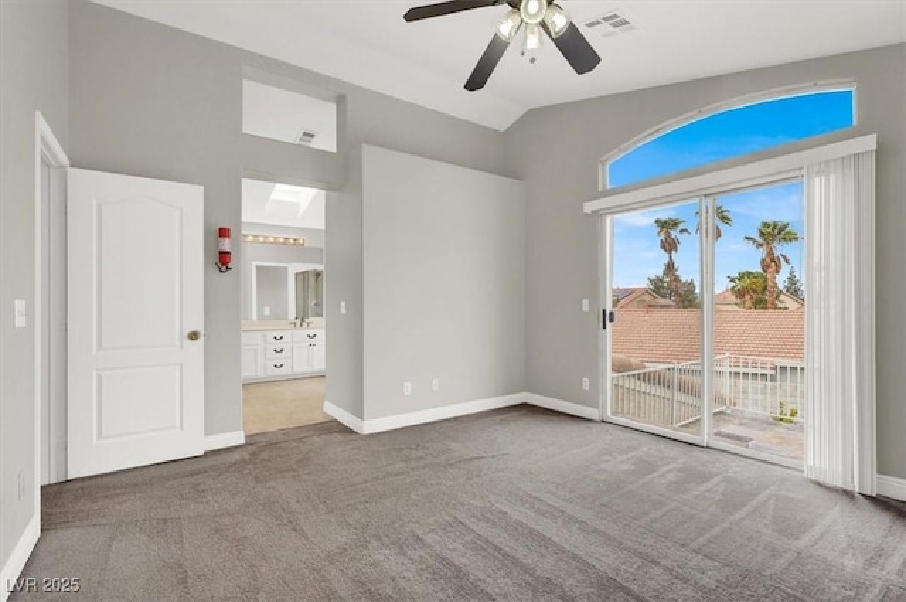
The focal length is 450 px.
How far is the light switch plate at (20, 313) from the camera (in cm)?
216.2
